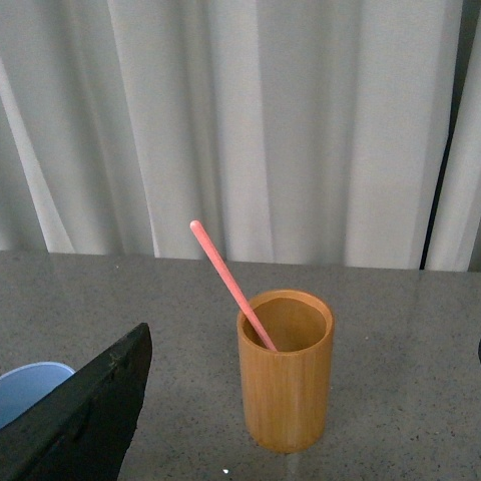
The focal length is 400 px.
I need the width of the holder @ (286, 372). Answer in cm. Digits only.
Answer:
7.5
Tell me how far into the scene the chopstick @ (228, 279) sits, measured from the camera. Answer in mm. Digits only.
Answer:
320
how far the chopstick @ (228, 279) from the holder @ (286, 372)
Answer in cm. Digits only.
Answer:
8.5
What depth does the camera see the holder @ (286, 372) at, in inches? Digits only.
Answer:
11.9
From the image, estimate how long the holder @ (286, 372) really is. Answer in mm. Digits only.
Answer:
148
